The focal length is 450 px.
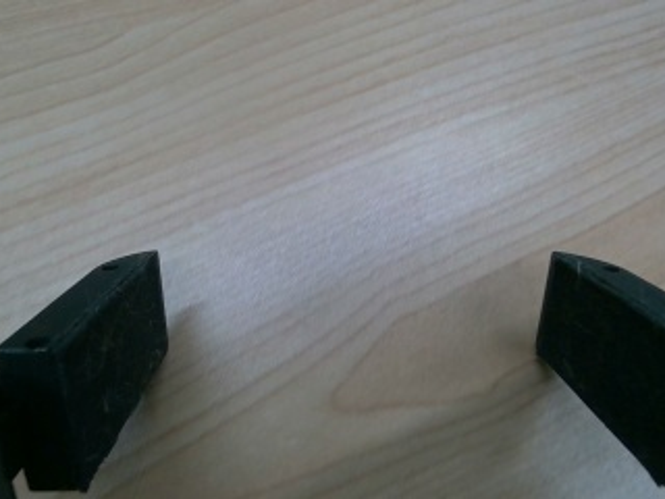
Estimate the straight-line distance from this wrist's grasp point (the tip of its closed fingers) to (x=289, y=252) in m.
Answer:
0.016

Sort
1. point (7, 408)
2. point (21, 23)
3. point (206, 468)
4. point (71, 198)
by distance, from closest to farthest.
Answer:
point (7, 408)
point (206, 468)
point (71, 198)
point (21, 23)

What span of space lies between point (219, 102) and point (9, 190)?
0.203ft

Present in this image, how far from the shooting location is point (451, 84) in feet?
0.458

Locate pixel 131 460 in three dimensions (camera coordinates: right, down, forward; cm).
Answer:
(-4.2, 4.4, 9.1)

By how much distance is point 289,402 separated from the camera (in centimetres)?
9.8

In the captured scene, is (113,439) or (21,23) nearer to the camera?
(113,439)

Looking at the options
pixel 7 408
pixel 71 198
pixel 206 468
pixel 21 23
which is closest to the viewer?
pixel 7 408

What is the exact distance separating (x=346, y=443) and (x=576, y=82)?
0.127 m

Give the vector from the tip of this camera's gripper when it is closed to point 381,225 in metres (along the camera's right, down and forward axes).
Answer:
(0.009, -0.014, 0.004)

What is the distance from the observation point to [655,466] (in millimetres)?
67

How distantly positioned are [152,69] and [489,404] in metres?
0.132

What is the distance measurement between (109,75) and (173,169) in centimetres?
4.2

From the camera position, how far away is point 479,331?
0.353 feet

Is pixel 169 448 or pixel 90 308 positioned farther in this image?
pixel 169 448

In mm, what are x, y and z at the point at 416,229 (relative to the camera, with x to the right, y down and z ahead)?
(21, -5, 118)

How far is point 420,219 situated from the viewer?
11.9 cm

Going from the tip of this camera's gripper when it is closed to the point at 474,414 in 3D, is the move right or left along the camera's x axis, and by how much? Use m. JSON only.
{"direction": "right", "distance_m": 0.028}

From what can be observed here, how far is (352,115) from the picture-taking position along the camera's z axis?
132 mm

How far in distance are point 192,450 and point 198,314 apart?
2.9cm

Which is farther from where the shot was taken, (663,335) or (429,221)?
(429,221)

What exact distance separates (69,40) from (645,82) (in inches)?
7.15

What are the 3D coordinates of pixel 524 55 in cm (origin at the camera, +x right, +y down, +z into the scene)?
(6.1, -6.2, 14.7)

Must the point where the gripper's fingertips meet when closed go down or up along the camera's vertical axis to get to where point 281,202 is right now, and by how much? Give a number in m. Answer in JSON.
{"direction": "up", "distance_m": 0.020}

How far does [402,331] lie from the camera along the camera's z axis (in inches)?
4.19

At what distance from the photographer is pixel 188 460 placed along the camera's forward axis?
9.2cm

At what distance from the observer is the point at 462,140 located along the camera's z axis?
0.429 ft
